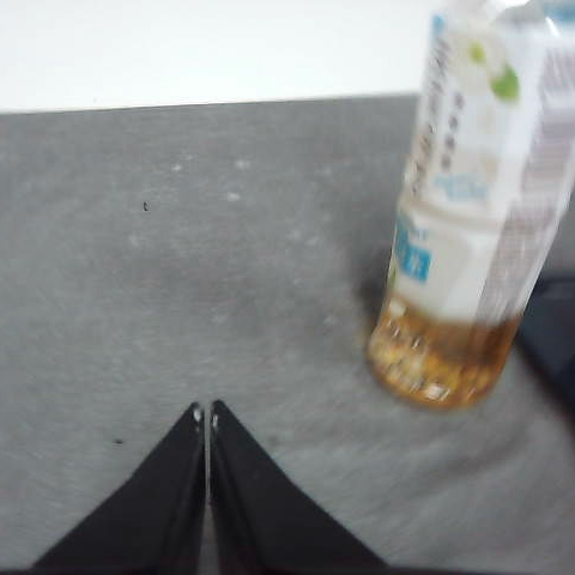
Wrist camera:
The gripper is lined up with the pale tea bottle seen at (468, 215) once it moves 10cm right and 2cm up.
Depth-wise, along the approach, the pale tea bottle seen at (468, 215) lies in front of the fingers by 11cm.
